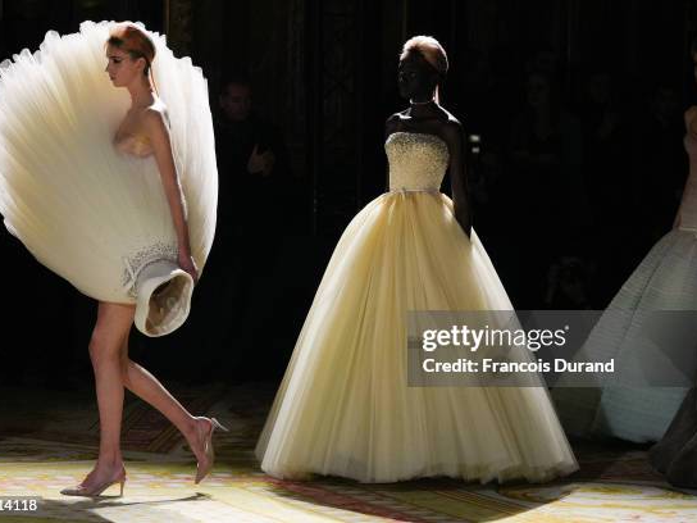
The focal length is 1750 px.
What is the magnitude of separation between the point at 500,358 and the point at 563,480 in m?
0.62

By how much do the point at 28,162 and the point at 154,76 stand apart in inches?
26.2

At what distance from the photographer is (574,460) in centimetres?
717

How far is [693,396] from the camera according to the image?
739 cm

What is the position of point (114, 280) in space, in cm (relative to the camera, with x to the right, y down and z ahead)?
(-83, 7, 623)

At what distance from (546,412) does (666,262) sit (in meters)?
1.65

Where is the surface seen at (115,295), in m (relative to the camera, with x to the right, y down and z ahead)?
(-0.83, 0.12, 6.26)

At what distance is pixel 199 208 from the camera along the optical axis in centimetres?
656

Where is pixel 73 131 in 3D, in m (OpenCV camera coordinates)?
(-0.99, -0.47, 6.27)

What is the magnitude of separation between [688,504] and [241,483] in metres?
1.74

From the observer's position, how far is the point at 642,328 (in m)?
8.33

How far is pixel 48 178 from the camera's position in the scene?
6204 mm

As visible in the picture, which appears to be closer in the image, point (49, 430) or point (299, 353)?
point (299, 353)

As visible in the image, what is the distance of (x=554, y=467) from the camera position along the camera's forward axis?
22.9 feet

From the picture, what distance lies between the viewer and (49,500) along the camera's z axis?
6345 millimetres

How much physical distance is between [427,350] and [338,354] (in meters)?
0.37

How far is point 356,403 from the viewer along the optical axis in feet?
22.4

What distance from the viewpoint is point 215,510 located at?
20.6 feet

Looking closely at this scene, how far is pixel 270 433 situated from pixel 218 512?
1.02 metres

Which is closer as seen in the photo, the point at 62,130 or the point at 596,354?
the point at 62,130

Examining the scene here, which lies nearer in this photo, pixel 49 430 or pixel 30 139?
pixel 30 139
